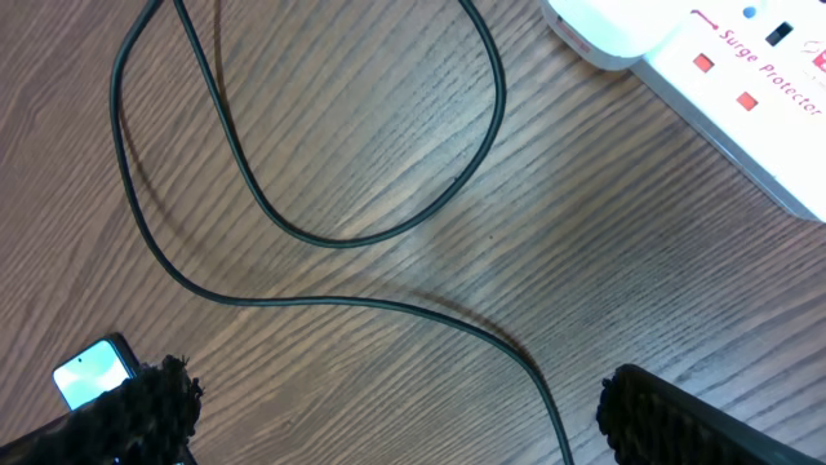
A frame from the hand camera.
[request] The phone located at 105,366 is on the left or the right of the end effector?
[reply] Left.
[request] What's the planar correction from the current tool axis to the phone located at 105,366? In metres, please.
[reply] 0.220 m left, 0.142 m down.
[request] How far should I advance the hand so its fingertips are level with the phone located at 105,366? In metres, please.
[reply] Approx. 0.158 m.
